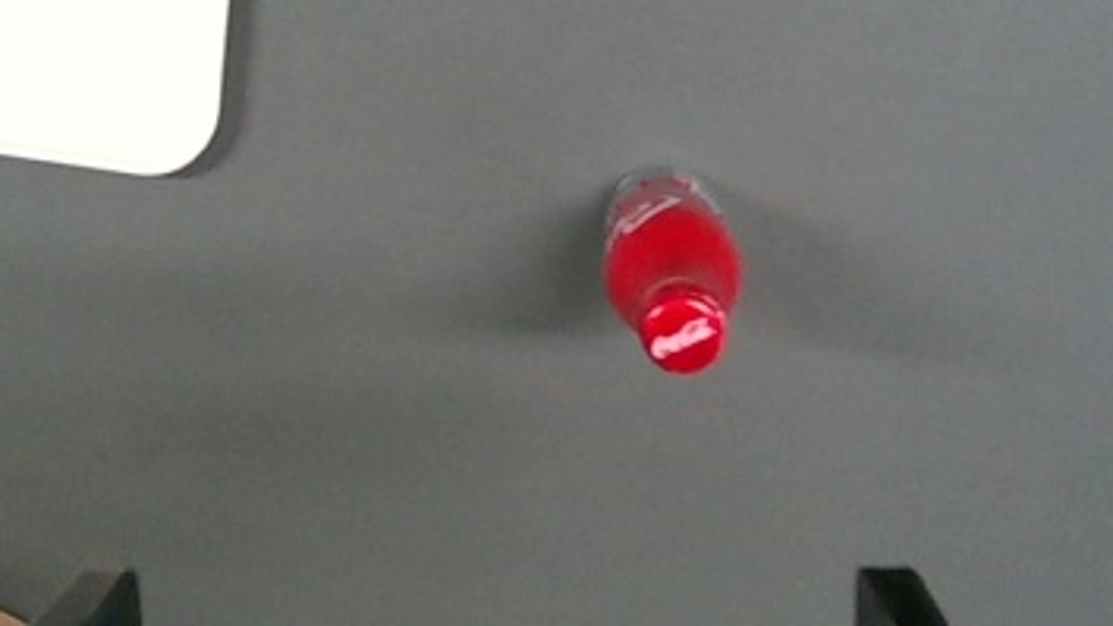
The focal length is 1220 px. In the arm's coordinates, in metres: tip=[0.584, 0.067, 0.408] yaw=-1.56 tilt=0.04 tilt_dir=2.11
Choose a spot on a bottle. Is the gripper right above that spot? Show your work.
Bottle: pixel (668, 250)
Where the gripper would land: (574, 156)
Offset right in the image: about 0.036 m
Offset up in the image: about -0.014 m
Image right, in the arm's axes = (cos(yaw), sin(yaw)) = (cos(-1.56), sin(-1.56)) = (0.011, -1.000)
Image up, in the arm's axes = (-sin(yaw), cos(yaw)) = (1.000, 0.011)
Move = offset right * image right + offset up * image up = 0.036 * (0.011, -1.000) + (-0.014) * (1.000, 0.011) = (-0.014, -0.036) m
Goal = tip + move = (0.584, 0.067) + (-0.014, -0.036) = (0.570, 0.031) m
Distance to move = sqrt((-0.014)^2 + (-0.036)^2) = 0.039 m
Lined up (within 0.02 m)? 0.039 >= 0.02, so no
